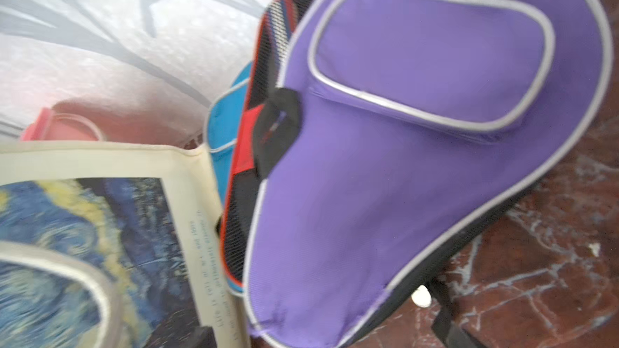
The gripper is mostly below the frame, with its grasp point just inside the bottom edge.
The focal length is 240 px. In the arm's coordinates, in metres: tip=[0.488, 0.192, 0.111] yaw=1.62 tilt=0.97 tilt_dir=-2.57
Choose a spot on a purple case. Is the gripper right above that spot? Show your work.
Purple case: pixel (418, 155)
Going straight down, the gripper lands at: (410, 318)
Offset right in the image ≈ 0.030 m
Offset up in the image ≈ 0.093 m
Image right, in the arm's axes = (cos(yaw), sin(yaw)) = (cos(1.62), sin(1.62)) = (-0.049, 0.999)
Image up, in the arm's axes = (-sin(yaw), cos(yaw)) = (-0.999, -0.049)
Move = offset right × image right + offset up × image up = 0.030 × (-0.049, 0.999) + 0.093 × (-0.999, -0.049) = (-0.094, 0.025) m
Goal = tip + move = (0.488, 0.192) + (-0.094, 0.025) = (0.394, 0.217) m
Distance to move = √((-0.094)² + 0.025²) = 0.097 m
Lined up (within 0.02 m)? 0.097 ≥ 0.02, so no
